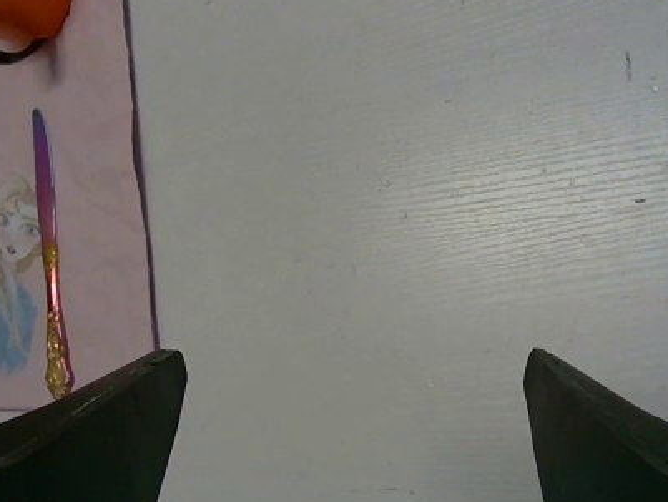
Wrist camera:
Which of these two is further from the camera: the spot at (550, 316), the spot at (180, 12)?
spot at (180, 12)
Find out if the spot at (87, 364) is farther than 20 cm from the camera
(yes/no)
Yes.
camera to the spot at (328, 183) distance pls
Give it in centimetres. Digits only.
40.6
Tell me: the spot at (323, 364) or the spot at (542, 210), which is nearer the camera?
spot at (542, 210)
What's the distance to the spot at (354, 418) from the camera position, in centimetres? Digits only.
38.5
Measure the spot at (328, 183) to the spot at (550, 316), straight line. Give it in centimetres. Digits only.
15.7
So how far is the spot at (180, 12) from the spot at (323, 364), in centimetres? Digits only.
26.7
